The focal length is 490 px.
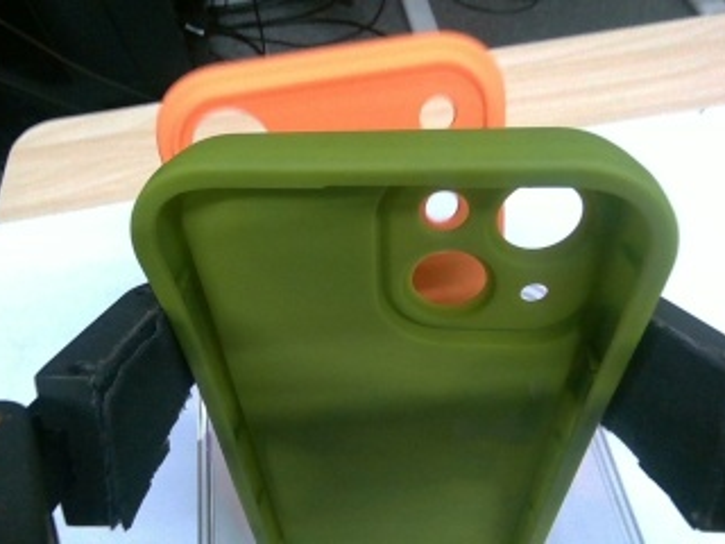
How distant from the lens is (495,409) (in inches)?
3.70

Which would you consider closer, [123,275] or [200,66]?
[123,275]

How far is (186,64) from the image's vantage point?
3.856 ft

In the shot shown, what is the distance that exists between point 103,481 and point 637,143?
279 mm

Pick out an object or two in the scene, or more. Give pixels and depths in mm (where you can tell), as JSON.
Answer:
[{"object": "orange phone case", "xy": [338, 96]}, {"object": "green phone case", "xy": [395, 375], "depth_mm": 90}]

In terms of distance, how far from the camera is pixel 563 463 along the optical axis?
0.303 feet

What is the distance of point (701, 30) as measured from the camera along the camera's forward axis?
1.093 ft

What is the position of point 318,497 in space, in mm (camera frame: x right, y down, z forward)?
(-11, 54, 116)

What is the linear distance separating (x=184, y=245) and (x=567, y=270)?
0.200 ft

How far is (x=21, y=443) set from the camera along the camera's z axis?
5.5cm

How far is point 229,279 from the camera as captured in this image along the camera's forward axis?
8.0cm

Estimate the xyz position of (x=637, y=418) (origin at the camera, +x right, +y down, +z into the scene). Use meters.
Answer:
(0.045, 0.024, 0.081)

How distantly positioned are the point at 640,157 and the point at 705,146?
35mm

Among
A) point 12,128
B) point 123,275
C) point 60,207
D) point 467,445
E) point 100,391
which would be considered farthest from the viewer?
point 12,128

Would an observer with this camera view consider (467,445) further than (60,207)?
No

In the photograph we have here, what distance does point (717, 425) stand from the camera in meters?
0.067

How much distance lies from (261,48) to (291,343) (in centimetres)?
144.3

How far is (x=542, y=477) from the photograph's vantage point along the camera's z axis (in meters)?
0.100
